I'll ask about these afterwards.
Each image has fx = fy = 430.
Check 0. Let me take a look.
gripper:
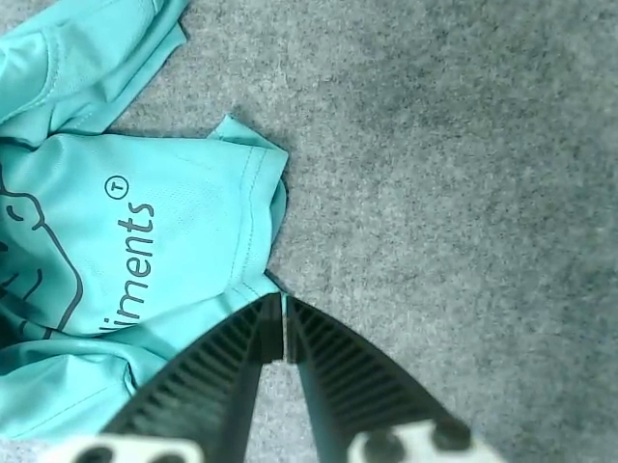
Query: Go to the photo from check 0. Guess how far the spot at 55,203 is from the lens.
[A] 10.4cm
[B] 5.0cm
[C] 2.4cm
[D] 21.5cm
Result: D
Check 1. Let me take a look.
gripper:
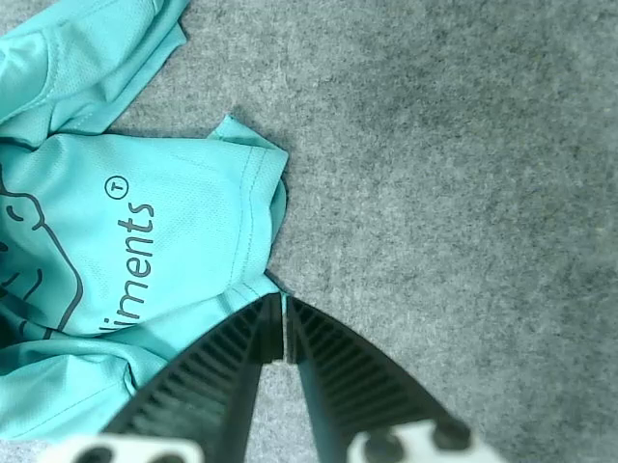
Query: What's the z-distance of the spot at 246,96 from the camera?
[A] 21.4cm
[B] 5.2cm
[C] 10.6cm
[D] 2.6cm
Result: A
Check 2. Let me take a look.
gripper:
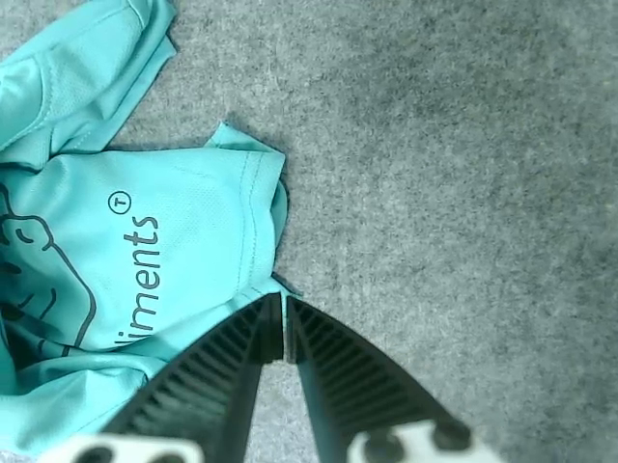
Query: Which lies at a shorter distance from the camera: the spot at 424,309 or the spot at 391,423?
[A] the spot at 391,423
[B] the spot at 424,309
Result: A
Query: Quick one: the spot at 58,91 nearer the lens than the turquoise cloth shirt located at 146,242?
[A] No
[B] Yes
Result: B
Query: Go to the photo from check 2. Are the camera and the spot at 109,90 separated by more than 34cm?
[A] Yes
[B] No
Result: B
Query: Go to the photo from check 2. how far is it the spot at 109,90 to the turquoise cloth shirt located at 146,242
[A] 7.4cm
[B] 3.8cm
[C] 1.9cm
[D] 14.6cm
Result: A
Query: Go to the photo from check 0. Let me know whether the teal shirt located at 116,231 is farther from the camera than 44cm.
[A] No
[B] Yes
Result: A
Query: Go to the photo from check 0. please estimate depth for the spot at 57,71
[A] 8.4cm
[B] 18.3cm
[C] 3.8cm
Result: B
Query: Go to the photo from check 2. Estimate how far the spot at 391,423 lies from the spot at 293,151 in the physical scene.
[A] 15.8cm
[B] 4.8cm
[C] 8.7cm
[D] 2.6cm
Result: A
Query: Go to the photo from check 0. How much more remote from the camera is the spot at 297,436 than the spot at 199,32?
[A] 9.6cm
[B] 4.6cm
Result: B
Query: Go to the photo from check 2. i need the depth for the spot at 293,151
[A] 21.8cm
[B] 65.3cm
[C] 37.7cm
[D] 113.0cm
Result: A
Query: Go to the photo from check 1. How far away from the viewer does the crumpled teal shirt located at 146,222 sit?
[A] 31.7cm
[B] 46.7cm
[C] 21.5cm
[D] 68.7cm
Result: C
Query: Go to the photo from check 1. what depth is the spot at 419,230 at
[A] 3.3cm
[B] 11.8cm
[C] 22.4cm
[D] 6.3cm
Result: C
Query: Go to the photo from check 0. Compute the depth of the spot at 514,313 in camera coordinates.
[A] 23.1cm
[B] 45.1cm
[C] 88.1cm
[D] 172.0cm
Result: A
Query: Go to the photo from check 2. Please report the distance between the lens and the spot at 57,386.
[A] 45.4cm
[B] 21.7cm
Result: B
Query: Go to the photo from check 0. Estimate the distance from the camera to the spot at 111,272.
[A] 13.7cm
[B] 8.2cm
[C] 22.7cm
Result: C
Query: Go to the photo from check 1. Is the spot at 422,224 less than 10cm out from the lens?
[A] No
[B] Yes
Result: A
